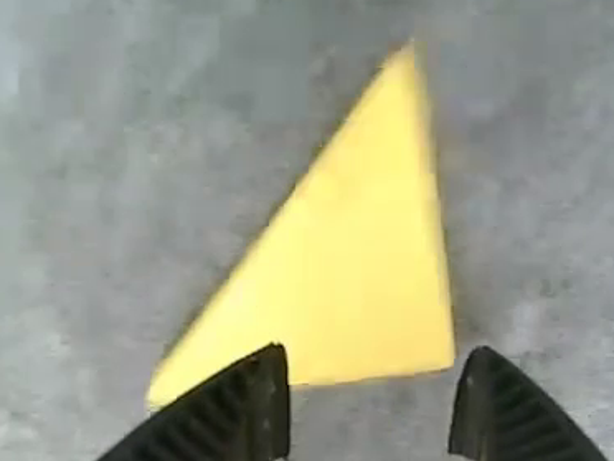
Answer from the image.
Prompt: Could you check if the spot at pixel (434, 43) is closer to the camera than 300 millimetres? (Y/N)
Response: Y

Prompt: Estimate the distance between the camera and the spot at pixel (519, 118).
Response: 145 millimetres

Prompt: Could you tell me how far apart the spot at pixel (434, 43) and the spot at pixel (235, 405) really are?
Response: 77 millimetres

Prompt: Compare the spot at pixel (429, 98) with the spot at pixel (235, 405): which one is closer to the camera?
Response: the spot at pixel (235, 405)

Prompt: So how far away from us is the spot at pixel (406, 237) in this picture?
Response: 154 millimetres

